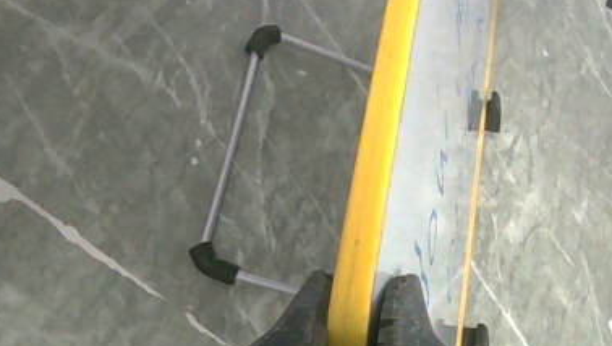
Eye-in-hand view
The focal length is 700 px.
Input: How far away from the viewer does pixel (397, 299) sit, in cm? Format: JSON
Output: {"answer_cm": 11.7}
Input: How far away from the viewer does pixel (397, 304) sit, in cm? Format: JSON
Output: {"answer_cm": 11.5}
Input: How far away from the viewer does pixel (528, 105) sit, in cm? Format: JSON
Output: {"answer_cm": 50.3}
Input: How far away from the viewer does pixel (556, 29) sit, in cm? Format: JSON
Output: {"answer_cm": 55.3}
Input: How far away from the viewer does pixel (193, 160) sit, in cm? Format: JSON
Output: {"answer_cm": 36.9}
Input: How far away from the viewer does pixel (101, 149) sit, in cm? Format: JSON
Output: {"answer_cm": 35.0}
